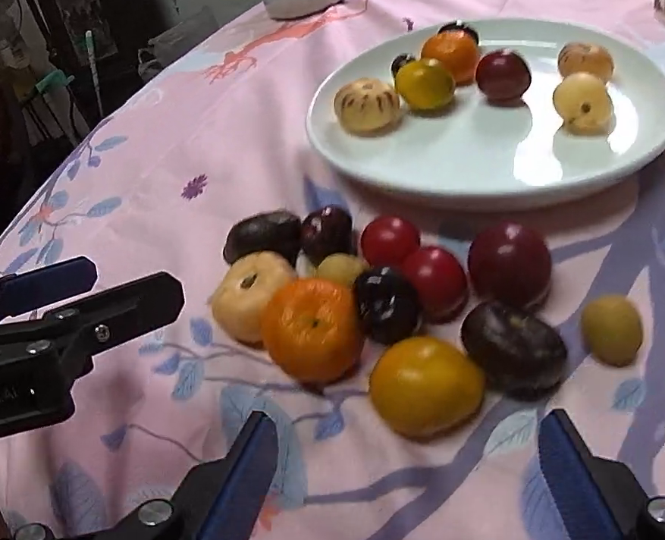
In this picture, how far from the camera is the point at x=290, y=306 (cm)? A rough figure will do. 19 cm
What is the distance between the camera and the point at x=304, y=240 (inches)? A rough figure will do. 10 in
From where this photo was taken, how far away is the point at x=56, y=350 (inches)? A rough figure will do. 4 in
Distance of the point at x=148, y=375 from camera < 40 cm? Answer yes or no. yes
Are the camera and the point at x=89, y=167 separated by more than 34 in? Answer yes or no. no
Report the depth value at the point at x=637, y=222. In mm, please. 210 mm
